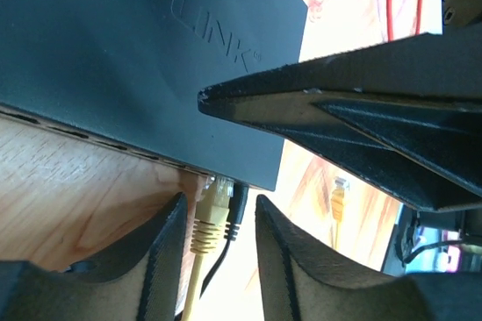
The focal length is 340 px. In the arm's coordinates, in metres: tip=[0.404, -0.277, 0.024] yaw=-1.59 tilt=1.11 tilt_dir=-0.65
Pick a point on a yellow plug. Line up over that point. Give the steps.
Yellow plug: at (212, 216)
Spot straight below the gripper: (217, 204)
Error right in the picture ≈ -0.005 m
Error up in the picture ≈ -0.004 m
Picture right, in the arm's axes = (cos(yaw), sin(yaw)) = (cos(-1.59), sin(-1.59)) = (-0.019, -1.000)
Picture up, in the arm's axes = (-sin(yaw), cos(yaw)) = (1.000, -0.019)
Move = error right × picture right + error up × picture up = -0.005 × (-0.019, -1.000) + (-0.004) × (1.000, -0.019) = (-0.004, 0.005) m
New position = tip + move = (0.404, -0.277) + (-0.004, 0.005) = (0.400, -0.272) m
Distance to move = √((-0.004)² + 0.005²) = 0.006 m
Lined up to begin with (within 0.02 m)? 0.006 < 0.02, so yes
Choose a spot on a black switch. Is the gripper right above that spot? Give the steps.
Black switch: at (111, 50)
Spot straight below the gripper: (217, 204)
Error right in the picture ≈ -0.061 m
Error up in the picture ≈ 0.053 m
Picture right, in the arm's axes = (cos(yaw), sin(yaw)) = (cos(-1.59), sin(-1.59)) = (-0.019, -1.000)
Picture up, in the arm's axes = (-sin(yaw), cos(yaw)) = (1.000, -0.019)
Move = error right × picture right + error up × picture up = -0.061 × (-0.019, -1.000) + 0.053 × (1.000, -0.019) = (0.054, 0.060) m
New position = tip + move = (0.404, -0.277) + (0.054, 0.060) = (0.458, -0.217) m
Distance to move = √(0.054² + 0.060²) = 0.081 m
Lined up (within 0.02 m)? 0.081 ≥ 0.02, so no
